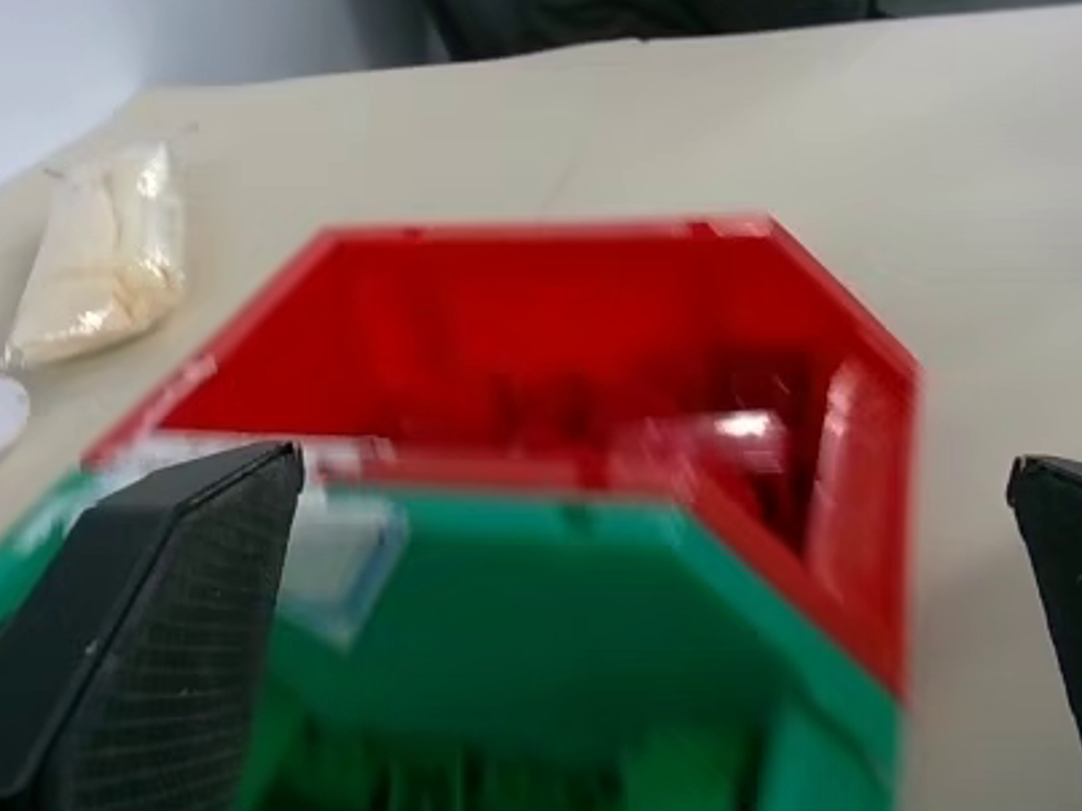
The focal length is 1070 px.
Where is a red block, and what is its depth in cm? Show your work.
Location: (511, 355)
Opposite edges: (264, 292), (909, 477)
Size in the image = sqrt((909 - 264)^2 + (477 - 292)^2) = 671 px
True size ≈ 17.8 cm
Depth = focal length * true size / size in the image = 1070 * 17.8 / 671 = 28.4 cm
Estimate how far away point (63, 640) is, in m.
0.064
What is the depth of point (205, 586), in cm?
7.7
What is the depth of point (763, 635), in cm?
17.8
